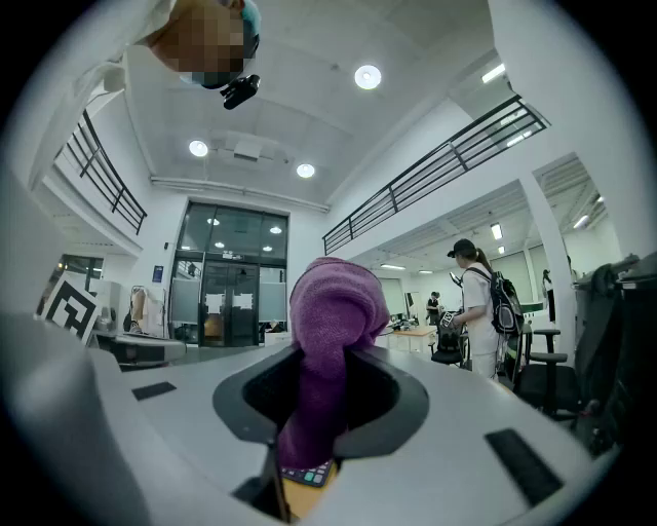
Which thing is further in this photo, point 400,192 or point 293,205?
point 293,205

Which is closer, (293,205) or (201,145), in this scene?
(201,145)

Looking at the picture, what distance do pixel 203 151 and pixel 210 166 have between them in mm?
923

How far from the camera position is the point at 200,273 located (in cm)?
378.7

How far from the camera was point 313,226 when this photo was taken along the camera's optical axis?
5699 mm

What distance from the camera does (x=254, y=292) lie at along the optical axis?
4384 mm

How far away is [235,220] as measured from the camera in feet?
15.194

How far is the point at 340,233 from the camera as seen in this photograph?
4829 mm

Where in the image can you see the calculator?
[305,474]

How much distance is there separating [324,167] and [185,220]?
4.837 m

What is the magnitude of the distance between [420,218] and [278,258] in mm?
4172

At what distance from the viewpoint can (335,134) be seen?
11.665 ft

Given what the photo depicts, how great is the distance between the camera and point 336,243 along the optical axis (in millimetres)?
4975

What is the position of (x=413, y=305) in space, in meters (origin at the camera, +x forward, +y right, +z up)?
(6.180, 3.913, -1.776)

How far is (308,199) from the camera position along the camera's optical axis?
18.213ft

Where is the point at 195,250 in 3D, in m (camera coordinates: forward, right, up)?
(3.836, -3.855, 0.458)

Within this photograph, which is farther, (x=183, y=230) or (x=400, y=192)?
(x=183, y=230)

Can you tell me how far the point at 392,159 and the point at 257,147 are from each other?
3477mm

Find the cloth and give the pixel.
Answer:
(332,349)
